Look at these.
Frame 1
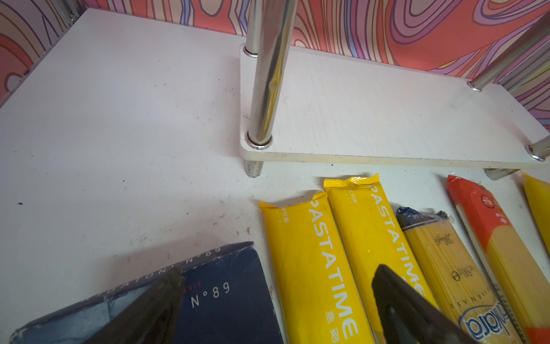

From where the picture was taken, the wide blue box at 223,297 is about 138 mm away.
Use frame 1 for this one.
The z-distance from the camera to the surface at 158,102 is 296 mm.
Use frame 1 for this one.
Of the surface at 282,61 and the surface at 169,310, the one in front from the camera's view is the surface at 169,310.
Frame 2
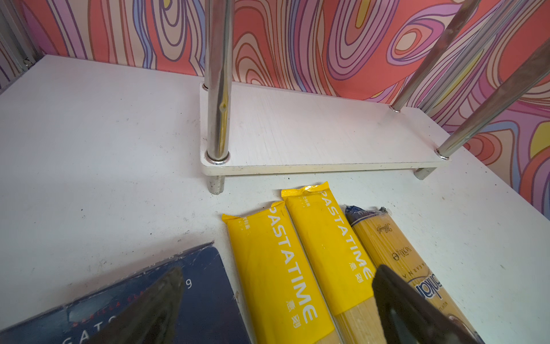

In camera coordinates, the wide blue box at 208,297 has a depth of 152 mm.
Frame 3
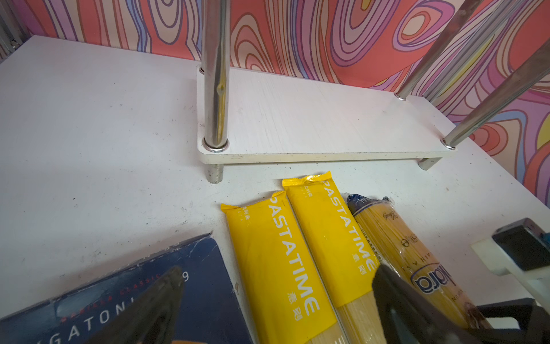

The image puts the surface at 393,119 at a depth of 399 mm.
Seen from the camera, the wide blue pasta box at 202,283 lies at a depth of 147 mm.
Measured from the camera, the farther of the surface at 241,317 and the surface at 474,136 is the surface at 474,136.
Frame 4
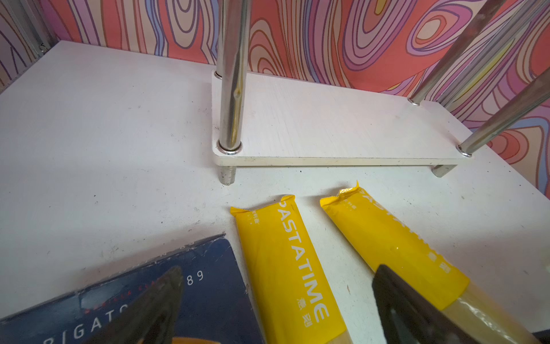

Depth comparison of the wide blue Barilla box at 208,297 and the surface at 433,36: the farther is the surface at 433,36.
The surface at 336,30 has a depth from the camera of 520 mm.
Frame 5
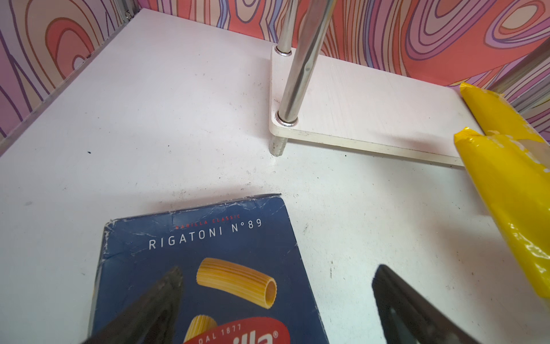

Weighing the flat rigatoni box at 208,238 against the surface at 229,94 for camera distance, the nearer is the flat rigatoni box at 208,238.
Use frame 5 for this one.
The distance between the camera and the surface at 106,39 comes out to 421 mm.
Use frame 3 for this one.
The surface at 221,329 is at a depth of 133 mm.
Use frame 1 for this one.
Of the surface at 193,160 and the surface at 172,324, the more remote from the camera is the surface at 193,160.
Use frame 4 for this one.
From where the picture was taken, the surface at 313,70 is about 581 mm away.
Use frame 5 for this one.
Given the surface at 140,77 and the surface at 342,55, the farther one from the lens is the surface at 342,55.
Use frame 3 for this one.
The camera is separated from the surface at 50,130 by 261 mm.
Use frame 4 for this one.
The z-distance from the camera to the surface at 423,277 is 201 mm.
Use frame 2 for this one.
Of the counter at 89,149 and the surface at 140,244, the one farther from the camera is the counter at 89,149.
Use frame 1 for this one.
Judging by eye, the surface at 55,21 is 371 mm from the camera.
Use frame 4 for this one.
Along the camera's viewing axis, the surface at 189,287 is 142 mm out.
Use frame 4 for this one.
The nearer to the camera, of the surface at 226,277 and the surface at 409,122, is the surface at 226,277.
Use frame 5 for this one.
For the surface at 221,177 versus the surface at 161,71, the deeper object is the surface at 161,71.
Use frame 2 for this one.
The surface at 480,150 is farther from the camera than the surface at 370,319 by 447 mm.
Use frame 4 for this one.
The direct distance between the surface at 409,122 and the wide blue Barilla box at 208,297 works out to 455 mm.
